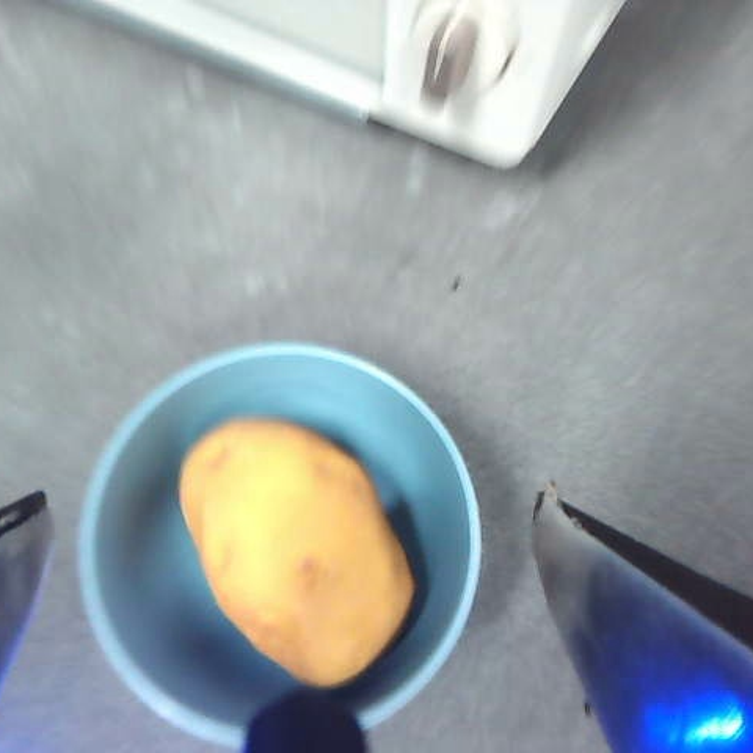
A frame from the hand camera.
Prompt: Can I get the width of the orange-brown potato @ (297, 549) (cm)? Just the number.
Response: 6

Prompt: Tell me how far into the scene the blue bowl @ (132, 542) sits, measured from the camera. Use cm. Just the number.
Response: 24

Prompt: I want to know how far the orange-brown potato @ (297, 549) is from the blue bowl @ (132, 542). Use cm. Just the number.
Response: 6

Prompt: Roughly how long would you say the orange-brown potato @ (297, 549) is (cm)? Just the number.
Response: 9

